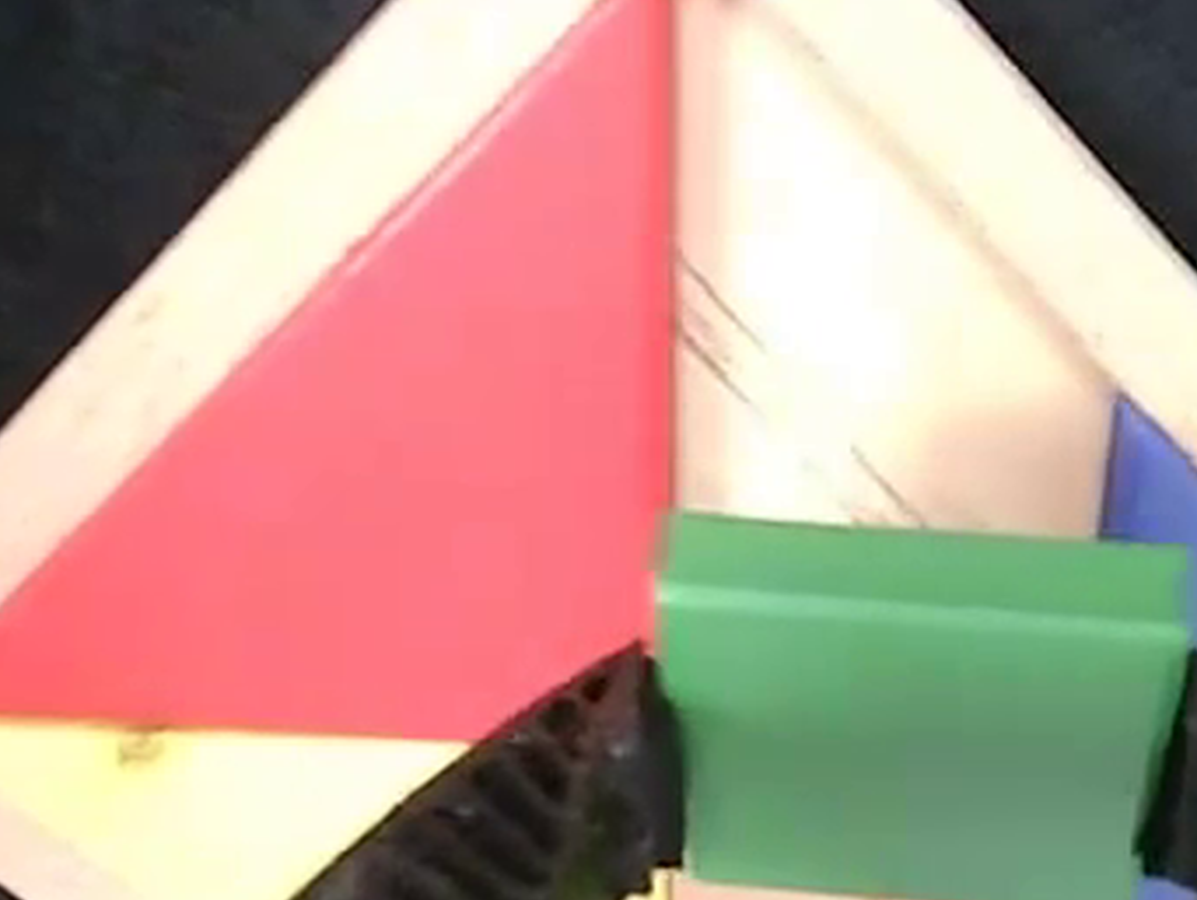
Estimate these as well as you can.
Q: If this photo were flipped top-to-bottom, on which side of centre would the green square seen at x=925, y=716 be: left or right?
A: right
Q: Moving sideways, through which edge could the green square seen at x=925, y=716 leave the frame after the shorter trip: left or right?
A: right
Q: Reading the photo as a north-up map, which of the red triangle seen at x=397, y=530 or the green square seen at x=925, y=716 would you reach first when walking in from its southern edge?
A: the green square
